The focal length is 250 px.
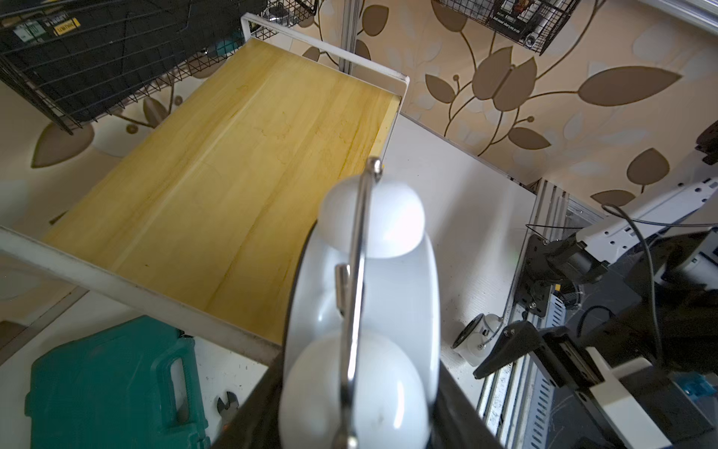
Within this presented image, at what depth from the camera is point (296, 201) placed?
0.707ft

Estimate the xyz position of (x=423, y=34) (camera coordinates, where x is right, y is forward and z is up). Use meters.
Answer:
(0.183, 0.692, 0.489)

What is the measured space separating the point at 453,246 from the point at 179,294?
0.564m

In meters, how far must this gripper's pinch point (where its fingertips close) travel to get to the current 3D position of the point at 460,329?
0.504

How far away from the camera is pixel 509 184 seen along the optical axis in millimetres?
733

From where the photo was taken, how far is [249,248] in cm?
19.1

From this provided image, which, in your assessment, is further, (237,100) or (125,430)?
(125,430)

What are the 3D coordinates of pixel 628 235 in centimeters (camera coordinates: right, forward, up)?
(46.6, 43.0, -2.0)

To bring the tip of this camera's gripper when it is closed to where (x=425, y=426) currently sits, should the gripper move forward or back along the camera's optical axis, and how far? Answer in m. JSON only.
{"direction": "back", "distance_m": 0.034}

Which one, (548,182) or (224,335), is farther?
(548,182)

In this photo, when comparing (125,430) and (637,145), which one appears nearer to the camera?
(125,430)

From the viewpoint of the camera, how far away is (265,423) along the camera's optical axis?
0.217 feet

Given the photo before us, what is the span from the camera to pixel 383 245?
71 mm

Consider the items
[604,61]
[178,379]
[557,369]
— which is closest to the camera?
[557,369]

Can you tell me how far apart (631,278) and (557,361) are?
140 mm

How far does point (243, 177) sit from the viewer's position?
0.218 m

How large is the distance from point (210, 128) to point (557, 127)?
80.9 cm

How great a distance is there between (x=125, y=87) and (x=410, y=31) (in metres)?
0.711

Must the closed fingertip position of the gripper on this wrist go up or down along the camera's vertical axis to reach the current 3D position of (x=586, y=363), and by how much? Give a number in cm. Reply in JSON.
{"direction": "down", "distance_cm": 7.3}

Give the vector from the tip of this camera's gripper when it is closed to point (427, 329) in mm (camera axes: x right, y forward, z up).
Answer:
(19, -25, 23)

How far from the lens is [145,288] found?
0.146m

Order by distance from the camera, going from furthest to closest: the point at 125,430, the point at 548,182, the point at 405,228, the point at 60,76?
the point at 548,182 > the point at 125,430 > the point at 60,76 > the point at 405,228

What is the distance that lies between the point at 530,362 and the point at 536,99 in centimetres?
59.4

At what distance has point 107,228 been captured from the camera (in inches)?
7.13

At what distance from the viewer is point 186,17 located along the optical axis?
250mm

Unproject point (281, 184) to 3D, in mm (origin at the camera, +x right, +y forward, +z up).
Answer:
(-68, 221, 32)

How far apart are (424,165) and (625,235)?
429 millimetres
